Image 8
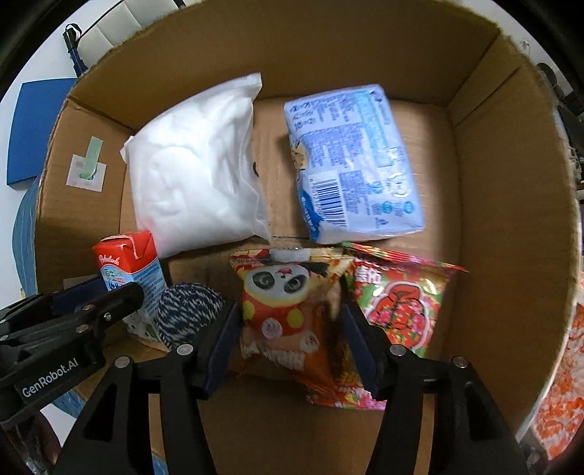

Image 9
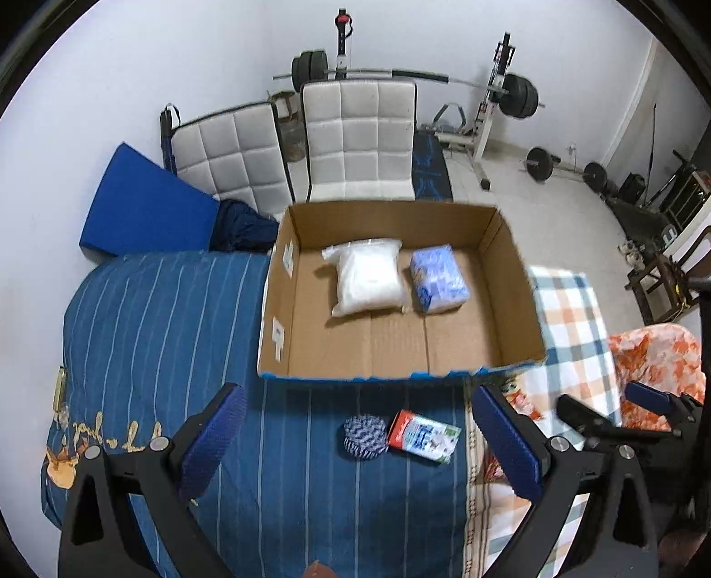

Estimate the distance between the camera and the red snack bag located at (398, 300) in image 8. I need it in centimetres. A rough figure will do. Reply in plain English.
Estimated at 14 centimeters.
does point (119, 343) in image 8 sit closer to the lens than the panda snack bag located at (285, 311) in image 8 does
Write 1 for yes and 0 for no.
0
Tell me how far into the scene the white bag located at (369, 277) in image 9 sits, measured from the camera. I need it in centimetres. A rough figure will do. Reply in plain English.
Approximately 43 centimeters.
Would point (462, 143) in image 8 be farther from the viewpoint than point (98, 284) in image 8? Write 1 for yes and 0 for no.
0
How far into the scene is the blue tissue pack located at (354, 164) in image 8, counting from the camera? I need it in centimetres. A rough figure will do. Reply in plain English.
Somewhere near 13 centimeters.
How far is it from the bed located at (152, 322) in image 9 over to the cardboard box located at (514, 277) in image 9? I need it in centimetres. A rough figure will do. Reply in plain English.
Estimated: 69 centimeters.
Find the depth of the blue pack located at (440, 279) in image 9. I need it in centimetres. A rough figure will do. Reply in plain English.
43 centimeters or so.
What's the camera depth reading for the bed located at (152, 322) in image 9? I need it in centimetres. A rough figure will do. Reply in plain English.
I'd say 48 centimeters.
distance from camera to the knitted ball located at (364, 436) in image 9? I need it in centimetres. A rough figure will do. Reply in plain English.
I'd say 34 centimeters.
